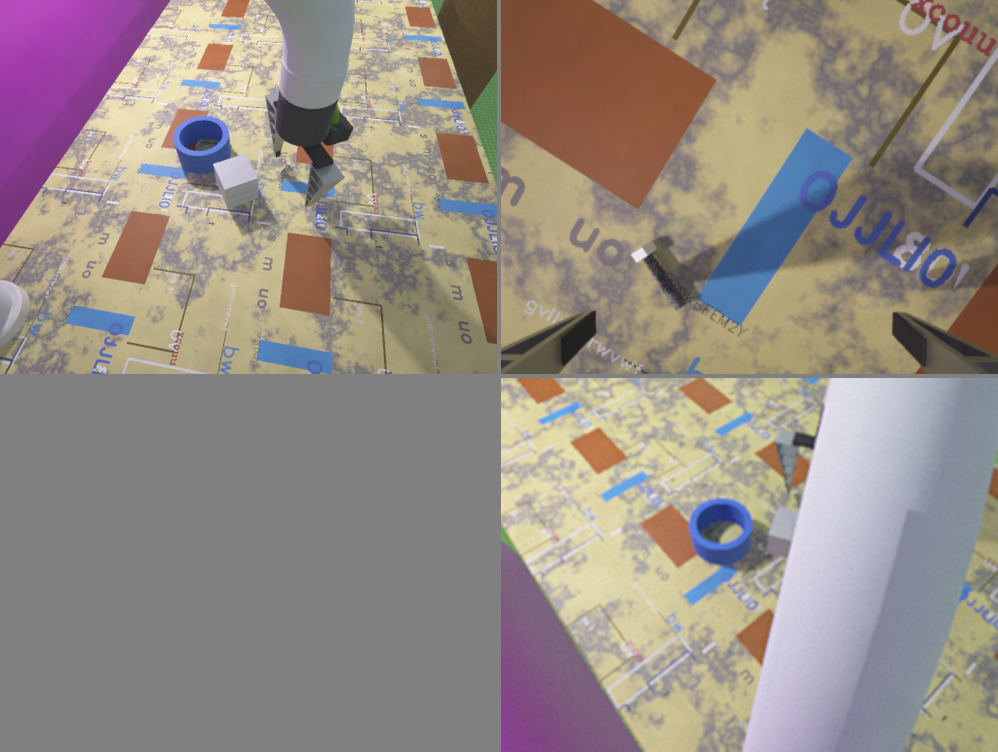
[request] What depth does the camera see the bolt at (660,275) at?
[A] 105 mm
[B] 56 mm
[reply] A
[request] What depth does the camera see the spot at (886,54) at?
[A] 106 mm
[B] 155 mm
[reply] A
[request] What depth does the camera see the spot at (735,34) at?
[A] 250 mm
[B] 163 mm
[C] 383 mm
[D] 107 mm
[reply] D
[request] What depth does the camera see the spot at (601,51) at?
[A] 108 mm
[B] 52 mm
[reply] A
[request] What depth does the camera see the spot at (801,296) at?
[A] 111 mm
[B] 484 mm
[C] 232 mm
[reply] A
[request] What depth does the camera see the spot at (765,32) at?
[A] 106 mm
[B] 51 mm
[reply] A
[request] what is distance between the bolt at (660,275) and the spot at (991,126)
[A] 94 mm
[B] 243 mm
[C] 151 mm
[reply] C
